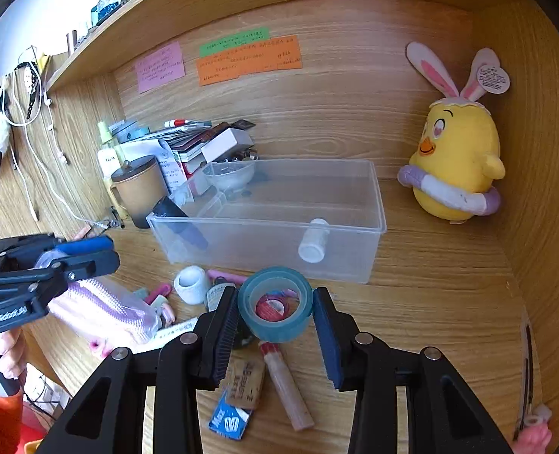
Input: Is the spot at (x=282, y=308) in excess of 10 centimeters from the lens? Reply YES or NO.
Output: YES.
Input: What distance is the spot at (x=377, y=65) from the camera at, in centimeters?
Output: Around 29.2 centimeters.
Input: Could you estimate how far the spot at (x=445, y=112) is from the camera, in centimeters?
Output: I'd say 22.0 centimeters.
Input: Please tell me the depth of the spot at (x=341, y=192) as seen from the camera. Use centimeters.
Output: I'd say 33.7 centimeters.
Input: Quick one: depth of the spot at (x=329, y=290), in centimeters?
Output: That's 22.9 centimeters.
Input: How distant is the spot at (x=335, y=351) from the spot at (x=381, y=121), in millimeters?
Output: Estimated: 394 millimeters.
